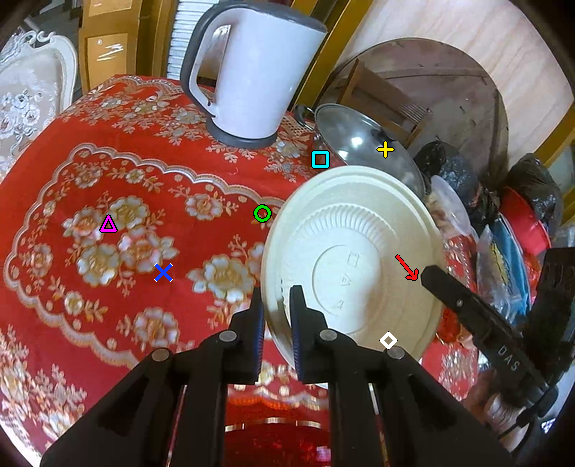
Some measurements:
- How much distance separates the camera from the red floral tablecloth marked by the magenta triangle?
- 226 mm
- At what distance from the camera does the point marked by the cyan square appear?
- 376 mm
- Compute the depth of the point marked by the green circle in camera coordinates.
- 315 mm
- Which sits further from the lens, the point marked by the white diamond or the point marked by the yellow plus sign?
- the point marked by the yellow plus sign
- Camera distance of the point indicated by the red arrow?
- 151 mm
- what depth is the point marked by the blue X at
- 230 mm
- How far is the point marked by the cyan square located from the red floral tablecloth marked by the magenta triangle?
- 353 mm
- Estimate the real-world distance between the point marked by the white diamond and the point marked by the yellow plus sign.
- 441 mm
